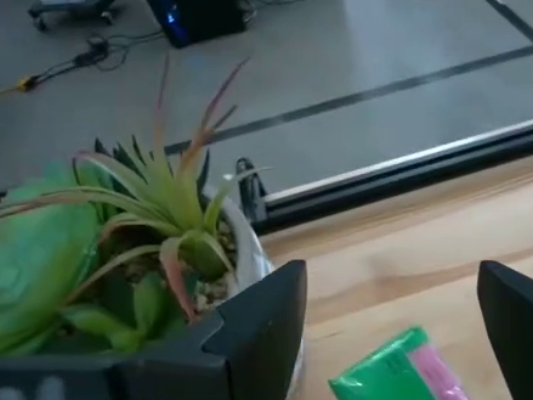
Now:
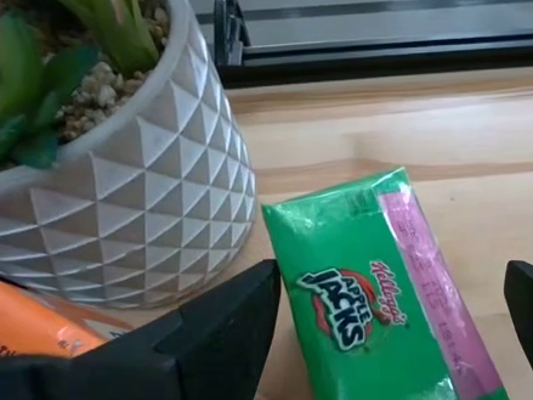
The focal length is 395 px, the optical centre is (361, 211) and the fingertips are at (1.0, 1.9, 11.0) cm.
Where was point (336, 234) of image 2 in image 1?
[386, 392]
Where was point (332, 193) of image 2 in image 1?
[374, 358]
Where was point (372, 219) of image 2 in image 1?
[408, 375]
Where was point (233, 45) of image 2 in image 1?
[256, 201]
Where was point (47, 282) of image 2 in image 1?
out of view
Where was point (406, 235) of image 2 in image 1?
[434, 381]
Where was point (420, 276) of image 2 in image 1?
out of view
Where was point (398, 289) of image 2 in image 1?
out of view
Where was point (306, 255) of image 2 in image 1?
out of view
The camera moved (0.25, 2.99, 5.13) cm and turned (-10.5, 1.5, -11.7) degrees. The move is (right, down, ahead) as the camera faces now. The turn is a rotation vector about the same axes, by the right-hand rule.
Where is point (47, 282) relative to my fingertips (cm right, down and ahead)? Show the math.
In image 1: out of view, so can't triangulate
Estimated depth: about 15.4 cm
Right of the camera: about -12.4 cm
Down from the camera: about 2.8 cm
Offset = (right, down, depth) - fingertips = (-12.4, 2.8, 15.4) - (1.0, 1.9, 11.0) = (-13.4, 0.9, 4.4) cm
If I closed now, would that point be between the fingertips? no
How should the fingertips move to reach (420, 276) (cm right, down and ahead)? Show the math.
In image 1: out of view, so can't triangulate
Estimated depth: about 9.9 cm
Right of the camera = (x - centre x) * depth / focal length = (420 - 361) * 9.9 / 395 = 1.5 cm
Down from the camera = (y - centre y) * depth / focal length = (276 - 211) * 9.9 / 395 = 1.6 cm
Offset = (right, down, depth) - fingertips = (1.5, 1.6, 9.9) - (1.0, 1.9, 11.0) = (0.5, -0.3, -1.1) cm
If I closed now, would that point be between the fingertips? yes
